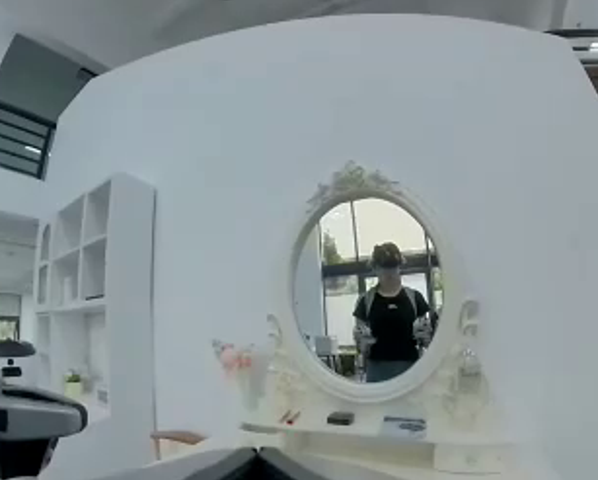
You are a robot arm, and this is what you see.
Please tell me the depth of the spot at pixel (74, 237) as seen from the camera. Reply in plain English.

The camera is 1453 mm from the spot at pixel (74, 237).

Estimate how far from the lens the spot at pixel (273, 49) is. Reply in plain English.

The depth is 1351 mm.

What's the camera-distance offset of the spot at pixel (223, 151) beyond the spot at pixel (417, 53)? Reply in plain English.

301 mm.

